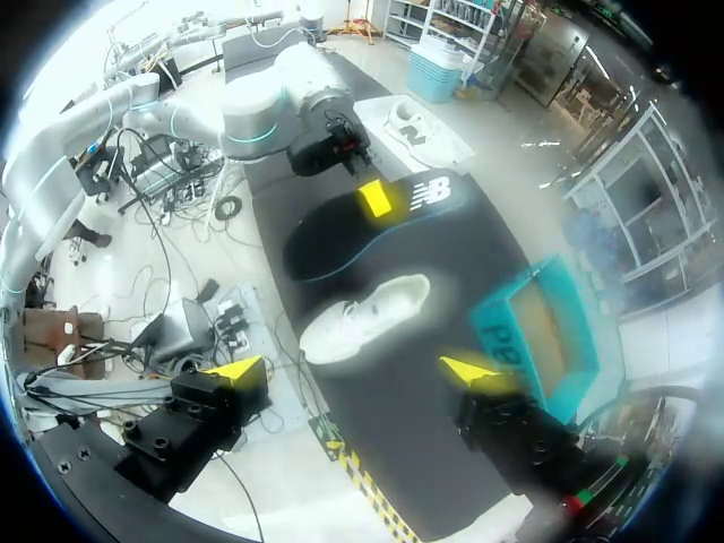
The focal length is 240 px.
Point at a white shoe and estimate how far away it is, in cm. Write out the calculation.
Location: (335, 336)
Edge pixels: (305, 355), (424, 277)
Size in the image = sqrt((424 - 305)**2 + (355 - 277)**2) = 142 px
Actual size ~ 27.8 cm
Distance = focal length * actual size / size in the image = 240 * 27.8 / 142 = 47.0 cm
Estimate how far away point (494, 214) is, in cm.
66.1
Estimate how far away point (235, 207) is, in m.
1.451
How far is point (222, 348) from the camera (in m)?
1.050
